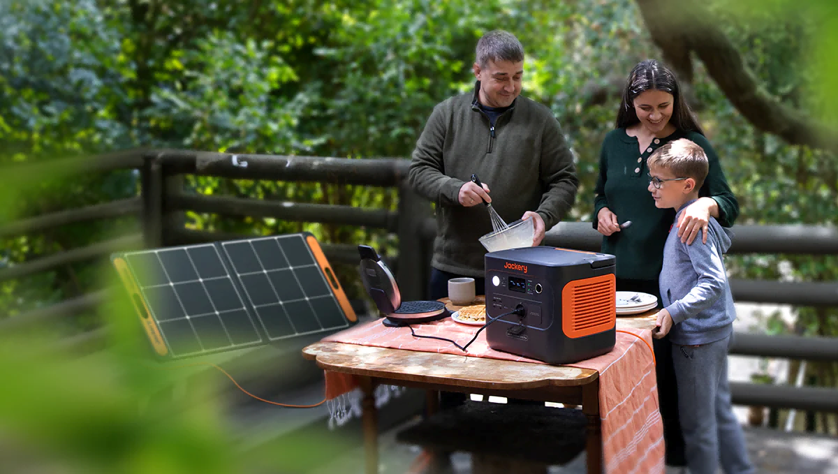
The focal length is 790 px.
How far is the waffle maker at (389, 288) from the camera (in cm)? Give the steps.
Opposite edges: (358, 246), (448, 316)
True size ≈ 33.7 cm
Apparent size = sqrt((448 - 358)^2 + (316 - 246)^2) = 114 px
Depth = focal length * true size / apparent size = 790 * 33.7 / 114 = 233.5 cm
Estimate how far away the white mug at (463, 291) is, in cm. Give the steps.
Opposite edges: (462, 277), (462, 305)
True size ≈ 9.1 cm
Apparent size = 305 - 277 = 28 px
Depth = focal length * true size / apparent size = 790 * 9.1 / 28 = 256.8 cm
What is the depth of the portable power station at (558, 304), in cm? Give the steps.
Opposite edges: (485, 304), (615, 304)
True size ≈ 32.1 cm
Apparent size = 615 - 485 = 130 px
Depth = focal length * true size / apparent size = 790 * 32.1 / 130 = 195.1 cm
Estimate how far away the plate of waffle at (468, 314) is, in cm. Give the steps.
Opposite edges: (451, 317), (486, 314)
True size ≈ 10.3 cm
Apparent size = sqrt((486 - 451)^2 + (317 - 314)^2) = 35 px
Depth = focal length * true size / apparent size = 790 * 10.3 / 35 = 232.5 cm
